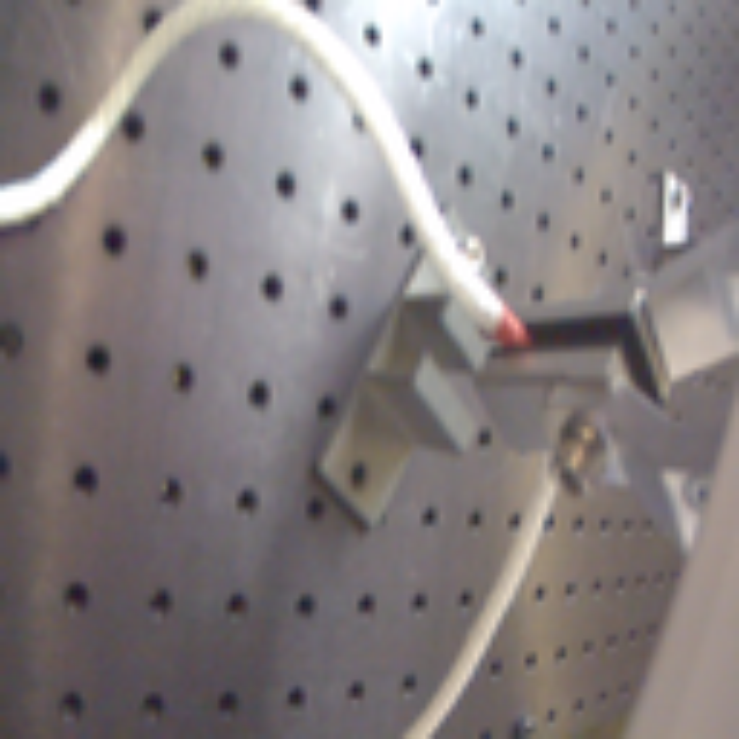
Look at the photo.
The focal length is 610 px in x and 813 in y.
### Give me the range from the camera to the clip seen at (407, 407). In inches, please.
7.8 in

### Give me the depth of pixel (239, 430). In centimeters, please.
18.1 cm

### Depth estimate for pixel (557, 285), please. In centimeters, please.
27.0 cm

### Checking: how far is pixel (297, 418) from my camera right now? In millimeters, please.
192 mm

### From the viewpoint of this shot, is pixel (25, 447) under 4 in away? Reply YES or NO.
NO

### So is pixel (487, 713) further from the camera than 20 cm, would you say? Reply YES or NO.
YES

